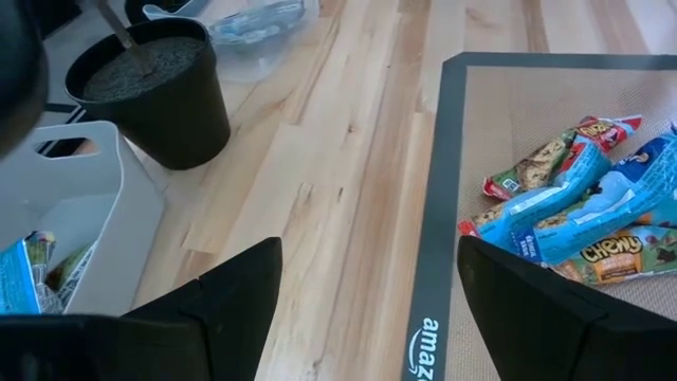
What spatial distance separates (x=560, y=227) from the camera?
0.662 feet

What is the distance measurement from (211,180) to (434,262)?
21.3cm

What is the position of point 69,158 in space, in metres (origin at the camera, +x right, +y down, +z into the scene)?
(-0.228, -0.030, 0.284)

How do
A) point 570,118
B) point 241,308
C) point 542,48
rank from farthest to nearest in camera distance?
point 542,48
point 570,118
point 241,308

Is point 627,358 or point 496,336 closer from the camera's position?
point 627,358

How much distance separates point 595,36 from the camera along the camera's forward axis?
369 mm

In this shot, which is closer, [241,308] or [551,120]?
[241,308]

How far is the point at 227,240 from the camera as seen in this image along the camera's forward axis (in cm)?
28.0

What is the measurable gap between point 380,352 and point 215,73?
0.27 m

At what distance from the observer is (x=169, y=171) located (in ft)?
1.10

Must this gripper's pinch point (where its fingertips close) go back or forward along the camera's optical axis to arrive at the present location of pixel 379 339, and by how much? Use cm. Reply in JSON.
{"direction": "forward", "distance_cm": 11.0}

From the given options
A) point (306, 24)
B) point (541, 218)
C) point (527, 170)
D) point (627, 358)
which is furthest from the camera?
point (306, 24)

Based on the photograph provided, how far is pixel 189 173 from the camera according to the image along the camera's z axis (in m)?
0.33

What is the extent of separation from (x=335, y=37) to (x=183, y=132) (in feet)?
0.80

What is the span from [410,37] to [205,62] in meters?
0.25

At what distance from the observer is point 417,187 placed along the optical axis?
0.935 feet

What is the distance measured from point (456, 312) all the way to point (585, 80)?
0.893 ft

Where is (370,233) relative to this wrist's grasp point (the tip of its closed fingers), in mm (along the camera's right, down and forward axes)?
(13, 11, 157)

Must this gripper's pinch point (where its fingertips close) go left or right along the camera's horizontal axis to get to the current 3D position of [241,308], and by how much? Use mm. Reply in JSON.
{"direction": "left", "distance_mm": 32}

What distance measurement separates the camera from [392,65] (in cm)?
38.8

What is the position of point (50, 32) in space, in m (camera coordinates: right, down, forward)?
(-2.244, -1.251, 2.621)

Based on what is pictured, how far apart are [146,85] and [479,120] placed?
0.29 meters

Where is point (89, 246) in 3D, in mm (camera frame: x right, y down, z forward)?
(-194, 40, 261)

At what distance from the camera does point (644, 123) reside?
0.29 metres

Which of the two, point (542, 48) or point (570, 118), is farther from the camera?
point (542, 48)

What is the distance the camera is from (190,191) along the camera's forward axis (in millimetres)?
317

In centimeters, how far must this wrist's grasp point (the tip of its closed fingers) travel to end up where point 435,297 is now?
14.2
